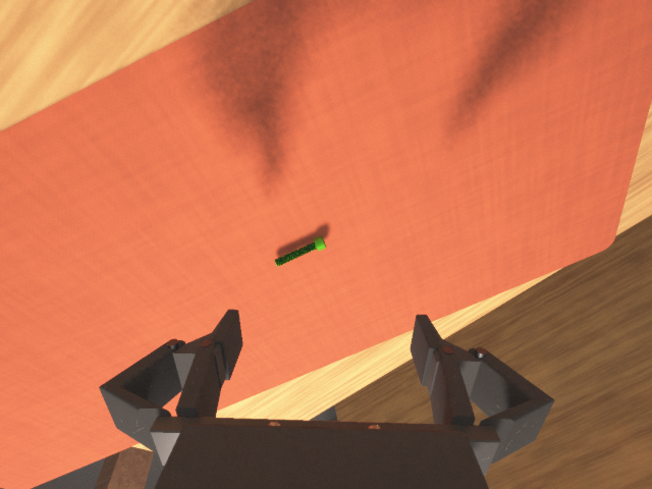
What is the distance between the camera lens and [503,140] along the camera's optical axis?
0.628 feet

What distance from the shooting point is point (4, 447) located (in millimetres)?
271

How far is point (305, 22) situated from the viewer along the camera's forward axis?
13.9cm

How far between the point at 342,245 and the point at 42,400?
0.934 ft

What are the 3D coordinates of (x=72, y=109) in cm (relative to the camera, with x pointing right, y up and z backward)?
(-12.1, 6.5, -14.1)

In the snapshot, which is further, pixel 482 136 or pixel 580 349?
pixel 580 349

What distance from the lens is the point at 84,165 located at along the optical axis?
0.155m

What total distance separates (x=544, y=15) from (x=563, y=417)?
0.540 metres

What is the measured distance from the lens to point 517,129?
18.9cm

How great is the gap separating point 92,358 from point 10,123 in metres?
0.176

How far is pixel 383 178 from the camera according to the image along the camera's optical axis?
0.627 feet

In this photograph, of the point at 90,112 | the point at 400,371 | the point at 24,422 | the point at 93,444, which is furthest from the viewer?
the point at 400,371

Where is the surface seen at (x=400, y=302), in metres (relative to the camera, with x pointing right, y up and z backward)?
(0.067, -0.051, -0.261)

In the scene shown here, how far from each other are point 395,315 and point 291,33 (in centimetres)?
22.6

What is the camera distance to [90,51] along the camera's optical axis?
0.428ft

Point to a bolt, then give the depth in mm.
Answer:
(302,251), 203 mm

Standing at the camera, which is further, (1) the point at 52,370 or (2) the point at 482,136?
(1) the point at 52,370

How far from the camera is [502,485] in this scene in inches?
17.39
